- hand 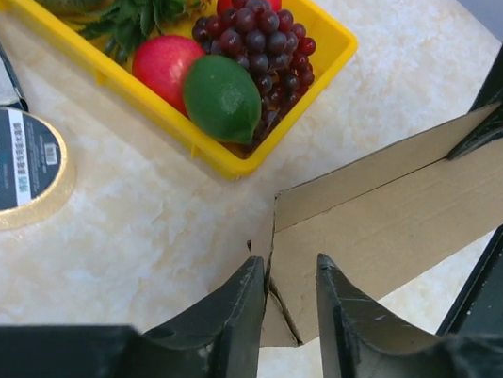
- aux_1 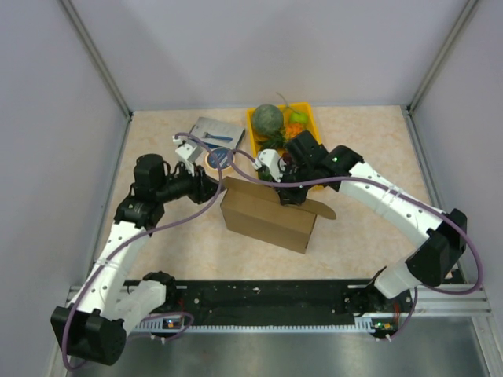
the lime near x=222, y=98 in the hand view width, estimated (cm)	7
